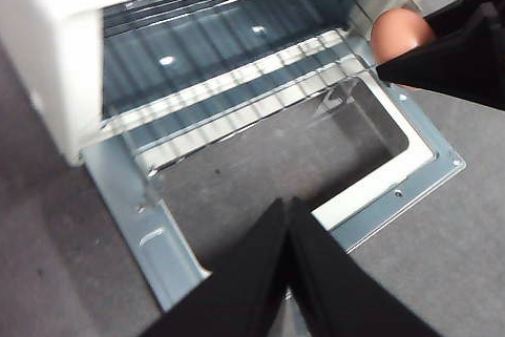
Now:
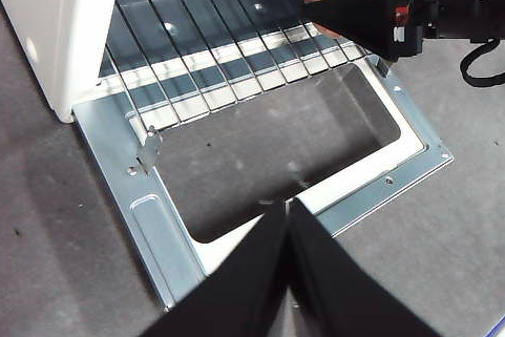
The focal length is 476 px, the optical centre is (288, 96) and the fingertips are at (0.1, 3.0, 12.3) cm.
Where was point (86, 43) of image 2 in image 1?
[81, 95]
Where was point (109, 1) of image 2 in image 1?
[95, 58]
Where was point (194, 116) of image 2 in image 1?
[197, 148]
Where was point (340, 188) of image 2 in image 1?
[350, 205]
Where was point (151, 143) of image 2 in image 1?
[154, 181]
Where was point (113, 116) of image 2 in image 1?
[120, 155]
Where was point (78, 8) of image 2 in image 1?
[64, 69]
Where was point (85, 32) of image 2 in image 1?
[77, 85]
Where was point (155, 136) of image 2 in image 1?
[156, 174]
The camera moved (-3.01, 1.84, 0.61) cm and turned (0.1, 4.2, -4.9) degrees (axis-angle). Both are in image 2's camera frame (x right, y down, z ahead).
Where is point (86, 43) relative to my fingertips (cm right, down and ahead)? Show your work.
In image 1: (81, 95)
Lens distortion: small
Without the rotation = (81, 95) rotated by (-0.1, -4.2, 4.9) degrees = (39, 76)
Shift in x = 39 - 86 = -47 px
Pixels from centre = 39 - 288 = -249 px
Depth = (focal length · move right - pixels from centre · move ahead) / shift = (476 · (-3.01) - (-249) · 0.61) / (-47) = (-1432.76 - (-151.89)) / (-47) = -1280.87 / (-47) = 27.3 cm
Right of the camera = (x - centre x) · depth / focal length = (86 - 288) · 27.3 / 476 = -11.6 cm
Down from the camera = (y - centre y) · depth / focal length = (43 - 96) · 27.3 / 476 = -3.0 cm
Offset = (right, down, depth) - fingertips = (-11.6, -3.0, 27.3) - (0.1, 3.0, 12.3) = (-11.7, -6.0, 15.0) cm
Between the fingers? no
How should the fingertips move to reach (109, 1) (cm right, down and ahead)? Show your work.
In image 1: (95, 58)
Lens distortion: small
Without the rotation = (95, 58) rotated by (-0.1, -4.2, 4.9) degrees = (57, 39)
Shift in x = 57 - 109 = -52 px
Pixels from centre = 57 - 288 = -231 px
Depth = (focal length · move right - pixels from centre · move ahead) / shift = (476 · (-3.01) - (-231) · 0.61) / (-52) = (-1432.76 - (-140.91)) / (-52) = -1291.85 / (-52) = 24.8 cm
Right of the camera = (x - centre x) · depth / focal length = (109 - 288) · 24.8 / 476 = -9.3 cm
Down from the camera = (y - centre y) · depth / focal length = (1 - 96) · 24.8 / 476 = -4.9 cm
Offset = (right, down, depth) - fingertips = (-9.3, -4.9, 24.8) - (0.1, 3.0, 12.3) = (-9.4, -7.9, 12.5) cm
Between the fingers? no
